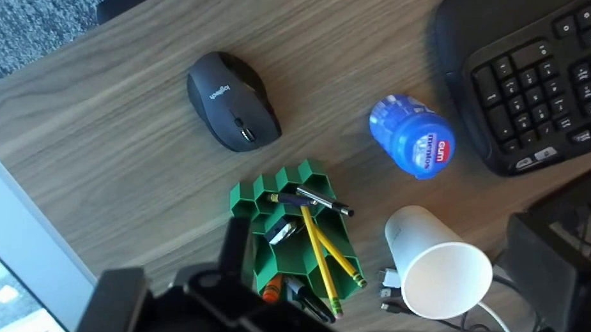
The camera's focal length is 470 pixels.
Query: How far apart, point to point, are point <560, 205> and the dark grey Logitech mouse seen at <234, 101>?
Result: 385 mm
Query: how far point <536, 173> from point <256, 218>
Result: 321 mm
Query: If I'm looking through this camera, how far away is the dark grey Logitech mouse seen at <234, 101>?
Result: 432 mm
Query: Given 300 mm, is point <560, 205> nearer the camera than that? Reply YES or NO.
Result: NO
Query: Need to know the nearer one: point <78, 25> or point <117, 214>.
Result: point <117, 214>
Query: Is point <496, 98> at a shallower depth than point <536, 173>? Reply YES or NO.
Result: YES
